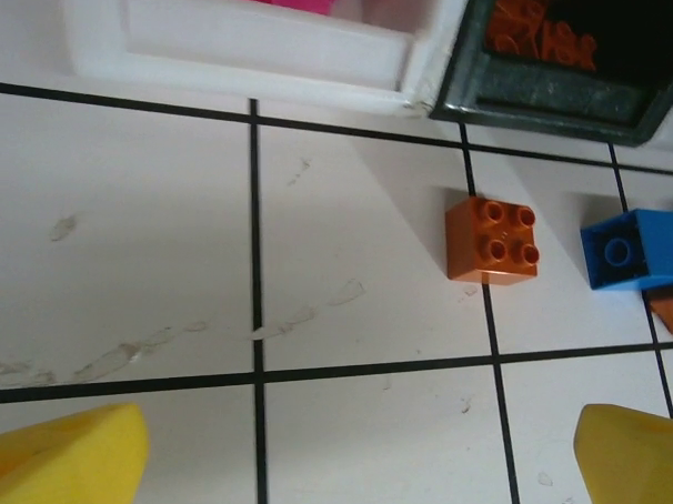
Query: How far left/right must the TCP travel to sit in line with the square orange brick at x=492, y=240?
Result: 5.2 centimeters right
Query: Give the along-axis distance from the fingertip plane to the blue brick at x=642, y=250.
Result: 10.8 centimeters
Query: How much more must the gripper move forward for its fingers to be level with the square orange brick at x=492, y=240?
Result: 8.8 centimeters
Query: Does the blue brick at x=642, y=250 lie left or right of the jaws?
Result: Right
